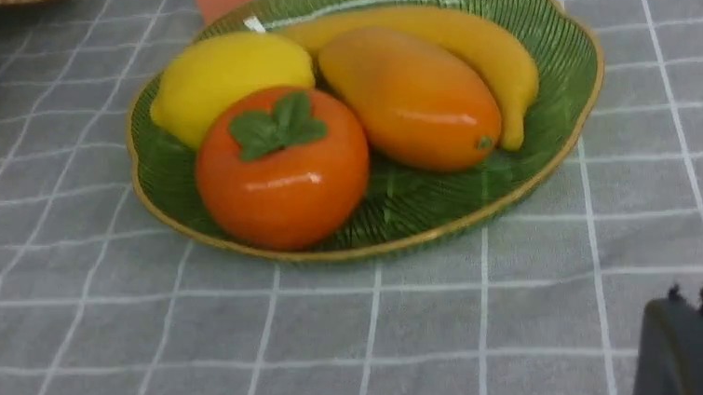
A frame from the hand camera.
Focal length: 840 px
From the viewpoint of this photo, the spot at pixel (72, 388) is 0.38m away.
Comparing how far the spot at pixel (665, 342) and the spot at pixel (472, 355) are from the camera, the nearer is the spot at pixel (665, 342).
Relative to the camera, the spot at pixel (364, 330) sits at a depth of 0.37m.
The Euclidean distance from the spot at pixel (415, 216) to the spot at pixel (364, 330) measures 0.07m.
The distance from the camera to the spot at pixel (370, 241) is 0.40m.
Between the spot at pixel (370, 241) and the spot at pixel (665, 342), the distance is 0.30m.
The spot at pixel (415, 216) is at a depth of 0.41m.
